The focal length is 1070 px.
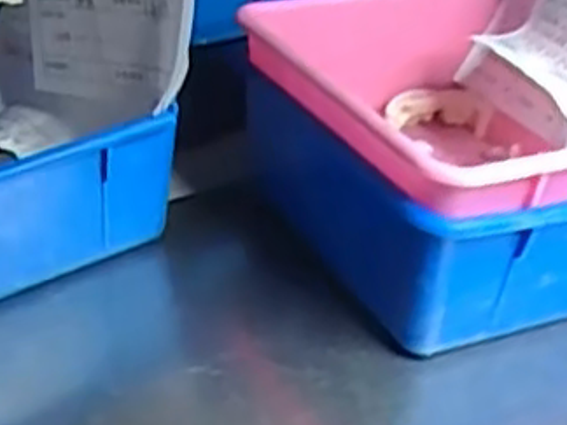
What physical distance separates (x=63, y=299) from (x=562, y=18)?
23.4cm

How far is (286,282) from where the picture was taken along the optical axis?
433 mm

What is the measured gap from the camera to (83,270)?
16.79 inches

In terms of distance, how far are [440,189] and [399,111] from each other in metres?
0.149

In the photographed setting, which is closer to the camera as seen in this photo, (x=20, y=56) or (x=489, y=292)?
(x=489, y=292)

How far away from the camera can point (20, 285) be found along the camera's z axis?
41.1 cm

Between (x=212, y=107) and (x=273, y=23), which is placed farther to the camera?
(x=212, y=107)

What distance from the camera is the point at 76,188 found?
0.403 m

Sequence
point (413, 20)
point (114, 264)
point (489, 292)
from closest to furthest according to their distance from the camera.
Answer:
1. point (489, 292)
2. point (114, 264)
3. point (413, 20)

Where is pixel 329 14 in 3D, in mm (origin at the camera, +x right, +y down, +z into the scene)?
(21, -88, 473)

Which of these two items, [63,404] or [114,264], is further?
[114,264]

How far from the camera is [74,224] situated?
413 mm

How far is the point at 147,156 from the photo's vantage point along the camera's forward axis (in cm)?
41.7

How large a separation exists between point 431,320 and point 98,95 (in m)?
0.169

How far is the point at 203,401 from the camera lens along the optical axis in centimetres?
37.1

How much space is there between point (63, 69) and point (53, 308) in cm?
11.0

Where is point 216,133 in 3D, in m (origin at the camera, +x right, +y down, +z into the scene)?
(-0.034, -0.040, 0.542)

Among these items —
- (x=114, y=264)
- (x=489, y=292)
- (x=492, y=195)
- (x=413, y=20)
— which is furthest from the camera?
(x=413, y=20)

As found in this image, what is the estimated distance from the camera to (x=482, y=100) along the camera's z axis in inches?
20.26

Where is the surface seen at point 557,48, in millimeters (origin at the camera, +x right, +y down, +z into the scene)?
(112, -68, 444)

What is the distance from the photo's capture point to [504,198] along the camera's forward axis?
360 millimetres

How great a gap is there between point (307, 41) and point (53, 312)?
16.6cm
